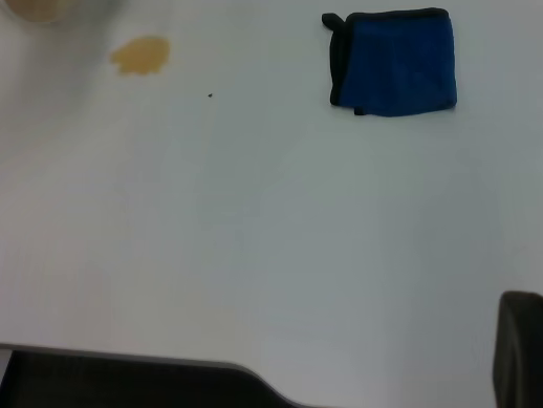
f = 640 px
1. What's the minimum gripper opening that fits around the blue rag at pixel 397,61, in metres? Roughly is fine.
Roughly 0.11 metres.
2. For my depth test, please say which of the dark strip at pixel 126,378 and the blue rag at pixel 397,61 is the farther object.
The blue rag.
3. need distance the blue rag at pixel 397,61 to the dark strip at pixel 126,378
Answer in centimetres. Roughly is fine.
Roughly 35 centimetres.
